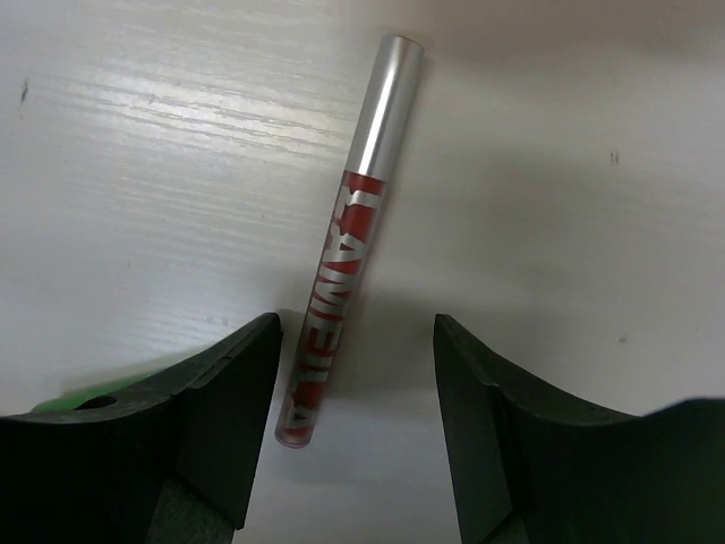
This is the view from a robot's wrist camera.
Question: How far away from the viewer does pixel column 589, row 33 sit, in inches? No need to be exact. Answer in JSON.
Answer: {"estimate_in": 5}

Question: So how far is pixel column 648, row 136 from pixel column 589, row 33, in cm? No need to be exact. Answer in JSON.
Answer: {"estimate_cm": 4}

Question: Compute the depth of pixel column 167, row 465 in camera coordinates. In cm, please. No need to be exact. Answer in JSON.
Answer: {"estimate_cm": 7}

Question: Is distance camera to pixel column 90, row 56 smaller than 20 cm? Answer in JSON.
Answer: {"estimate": true}

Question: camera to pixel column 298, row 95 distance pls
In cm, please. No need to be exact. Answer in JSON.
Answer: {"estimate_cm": 14}

